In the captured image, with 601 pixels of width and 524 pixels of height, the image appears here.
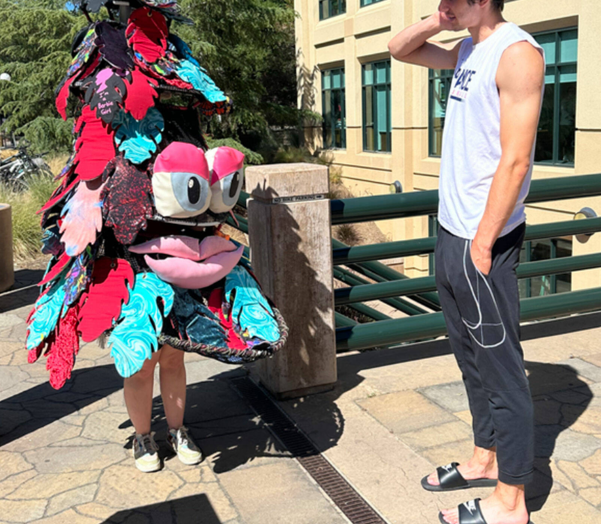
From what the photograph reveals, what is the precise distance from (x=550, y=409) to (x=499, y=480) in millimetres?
1211

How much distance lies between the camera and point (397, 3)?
750 inches

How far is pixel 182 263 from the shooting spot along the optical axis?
9.90 ft

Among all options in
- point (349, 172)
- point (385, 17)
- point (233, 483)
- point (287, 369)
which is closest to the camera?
point (233, 483)

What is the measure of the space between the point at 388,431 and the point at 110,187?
75.4 inches

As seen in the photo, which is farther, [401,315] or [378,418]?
[401,315]

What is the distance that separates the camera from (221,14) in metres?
21.6

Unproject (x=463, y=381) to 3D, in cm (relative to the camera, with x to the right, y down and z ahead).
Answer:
(78, 57, 344)

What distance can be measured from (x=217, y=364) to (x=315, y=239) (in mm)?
1406

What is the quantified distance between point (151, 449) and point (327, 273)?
1.39 m

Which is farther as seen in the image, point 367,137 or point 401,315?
point 367,137

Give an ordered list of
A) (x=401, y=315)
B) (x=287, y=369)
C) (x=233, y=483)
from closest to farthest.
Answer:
(x=233, y=483) < (x=287, y=369) < (x=401, y=315)

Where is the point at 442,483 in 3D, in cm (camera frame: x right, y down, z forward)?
(63, 97, 317)

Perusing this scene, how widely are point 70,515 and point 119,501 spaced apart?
0.22m

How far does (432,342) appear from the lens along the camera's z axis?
202 inches

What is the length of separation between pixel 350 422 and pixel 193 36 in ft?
62.1

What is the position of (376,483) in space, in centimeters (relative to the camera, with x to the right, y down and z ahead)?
(34, 101, 327)

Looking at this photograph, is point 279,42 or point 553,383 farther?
point 279,42

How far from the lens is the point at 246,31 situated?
22.2m

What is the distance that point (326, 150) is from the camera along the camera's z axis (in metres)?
25.1

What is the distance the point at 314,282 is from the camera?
413 centimetres

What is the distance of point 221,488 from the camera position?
10.9 feet

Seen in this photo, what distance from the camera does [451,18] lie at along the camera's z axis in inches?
111
